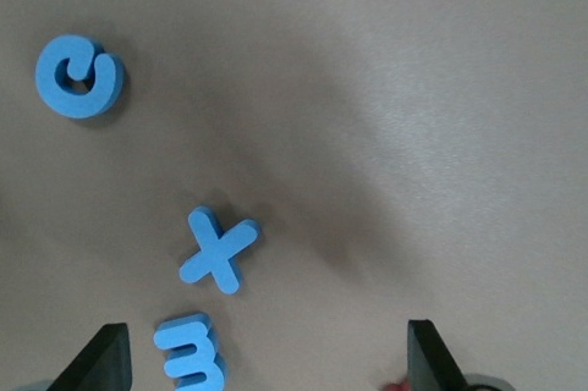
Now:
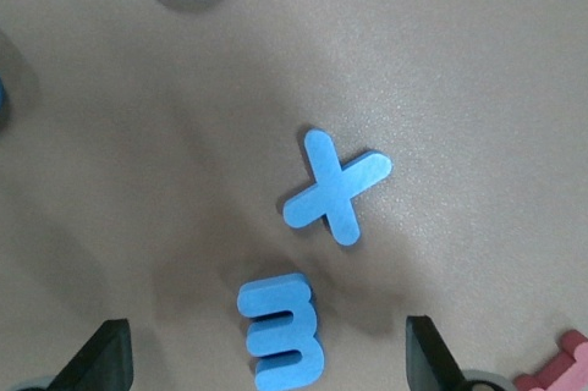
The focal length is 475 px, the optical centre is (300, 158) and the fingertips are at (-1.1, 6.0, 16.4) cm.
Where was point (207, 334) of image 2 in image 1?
[140, 361]
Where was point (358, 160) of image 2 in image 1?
[231, 230]
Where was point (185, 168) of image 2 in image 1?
[107, 240]
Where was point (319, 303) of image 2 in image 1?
[219, 335]
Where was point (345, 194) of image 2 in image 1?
[223, 257]
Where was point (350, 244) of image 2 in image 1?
[232, 293]
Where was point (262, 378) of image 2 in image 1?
out of view
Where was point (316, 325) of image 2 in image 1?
[214, 353]
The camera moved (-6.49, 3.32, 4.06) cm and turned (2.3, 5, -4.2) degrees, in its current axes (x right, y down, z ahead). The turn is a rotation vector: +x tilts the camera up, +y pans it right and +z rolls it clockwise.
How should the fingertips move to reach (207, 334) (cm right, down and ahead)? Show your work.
In image 1: (140, 361)
Lens distortion: small
With the camera's turn undone = (140, 361) rotated by (-2.3, -5, 4.2) degrees = (73, 377)
Disparity in x = 73 − 207 = -134 px
Pixels from centre = 73 − 300 = -227 px
Depth = (focal length × move right − pixels from centre × move ahead) / disparity = (475 × (-6.49) − (-227) × 4.06) / (-134) = (-3082.75 − (-921.62)) / (-134) = -2161.13 / (-134) = 16.1 cm
Right of the camera = (x − centre x) × depth / focal length = (207 − 300) × 16.1 / 475 = -3.2 cm
Down from the camera = (y − centre y) × depth / focal length = (334 − 158) × 16.1 / 475 = 6.0 cm
Offset = (right, down, depth) − fingertips = (-3.2, 6.0, 16.1) − (-1.1, 6.0, 16.4) = (-2.1, 0.0, -0.3) cm
If I closed now, would that point be between the fingertips? maybe
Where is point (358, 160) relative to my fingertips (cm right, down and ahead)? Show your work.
In image 1: (231, 230)
Lens distortion: small
With the camera's turn undone = (231, 230) rotated by (-2.3, -5, 4.2) degrees = (181, 244)
Disparity in x = 181 − 358 = -177 px
Pixels from centre = 181 − 300 = -119 px
Depth = (focal length × move right − pixels from centre × move ahead) / disparity = (475 × (-6.49) − (-119) × 4.06) / (-177) = (-3082.75 − (-483.14)) / (-177) = -2599.61 / (-177) = 14.7 cm
Right of the camera = (x − centre x) × depth / focal length = (358 − 300) × 14.7 / 475 = 1.8 cm
Down from the camera = (y − centre y) × depth / focal length = (160 − 158) × 14.7 / 475 = 0.1 cm
Offset = (right, down, depth) − fingertips = (1.8, 0.1, 14.7) − (-1.1, 6.0, 16.4) = (2.9, -5.9, -1.7) cm
If I closed now, would that point be between the fingertips? no
